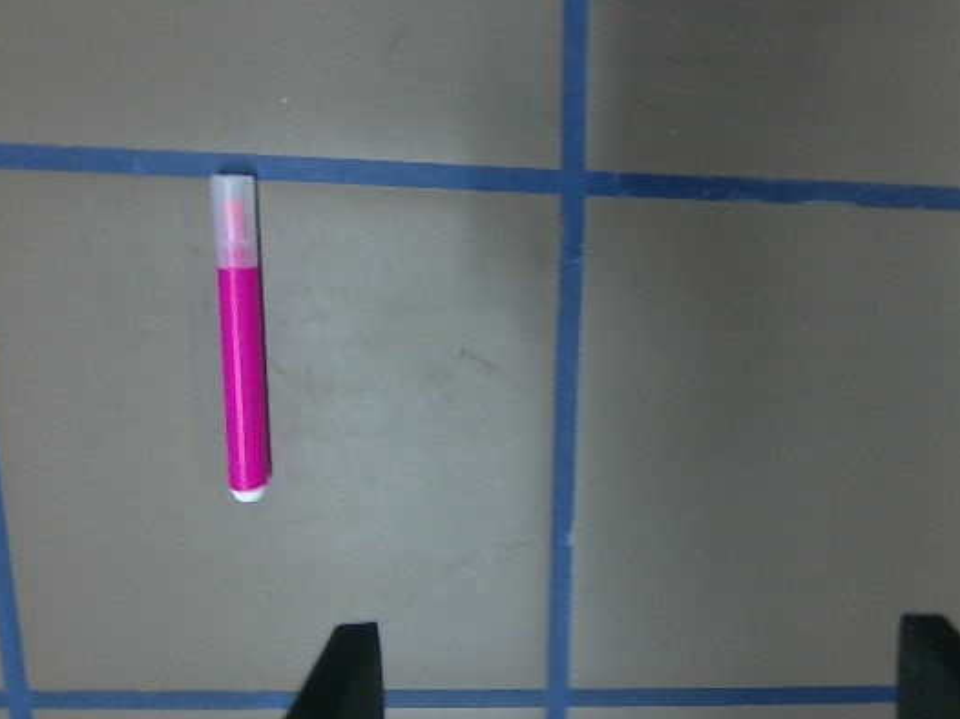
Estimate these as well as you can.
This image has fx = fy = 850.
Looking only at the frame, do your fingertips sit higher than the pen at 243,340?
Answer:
No.
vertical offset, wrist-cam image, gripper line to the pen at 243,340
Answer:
Approximately 3.5 cm up.
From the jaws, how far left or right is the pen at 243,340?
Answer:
Best guess: 14.3 cm to the left.
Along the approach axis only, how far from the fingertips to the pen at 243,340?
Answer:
17.9 cm ahead.
